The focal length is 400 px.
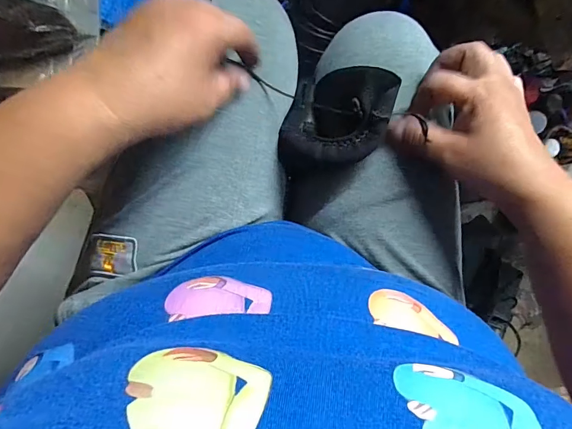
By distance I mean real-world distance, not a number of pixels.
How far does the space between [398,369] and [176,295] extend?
11.8 cm

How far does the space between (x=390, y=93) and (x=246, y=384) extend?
241mm

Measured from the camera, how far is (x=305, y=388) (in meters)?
0.14

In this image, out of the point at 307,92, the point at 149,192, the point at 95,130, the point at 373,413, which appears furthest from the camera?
the point at 307,92

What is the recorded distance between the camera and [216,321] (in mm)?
193

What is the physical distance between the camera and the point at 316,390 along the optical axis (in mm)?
144

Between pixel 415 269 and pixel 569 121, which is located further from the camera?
pixel 569 121

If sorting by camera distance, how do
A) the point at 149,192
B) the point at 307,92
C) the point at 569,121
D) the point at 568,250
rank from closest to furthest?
1. the point at 568,250
2. the point at 149,192
3. the point at 307,92
4. the point at 569,121

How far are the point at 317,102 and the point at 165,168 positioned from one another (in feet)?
0.48

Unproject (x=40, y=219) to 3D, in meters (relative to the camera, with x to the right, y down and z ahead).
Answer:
(-0.140, 0.003, 0.239)

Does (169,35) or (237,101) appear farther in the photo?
(237,101)

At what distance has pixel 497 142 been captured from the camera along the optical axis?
26.4 centimetres

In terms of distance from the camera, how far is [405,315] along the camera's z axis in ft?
0.68

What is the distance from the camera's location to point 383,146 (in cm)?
32.5

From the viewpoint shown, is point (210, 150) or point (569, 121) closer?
point (210, 150)

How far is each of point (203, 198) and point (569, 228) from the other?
258 mm

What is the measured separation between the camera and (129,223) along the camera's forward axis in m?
0.31

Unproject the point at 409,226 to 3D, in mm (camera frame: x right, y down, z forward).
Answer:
(100, 9, 319)

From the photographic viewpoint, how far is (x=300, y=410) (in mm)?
137

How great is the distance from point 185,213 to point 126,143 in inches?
3.27

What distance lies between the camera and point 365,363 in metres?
0.16

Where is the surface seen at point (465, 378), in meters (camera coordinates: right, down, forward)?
(0.072, 0.066, 0.155)

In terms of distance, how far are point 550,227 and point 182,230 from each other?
0.26 meters
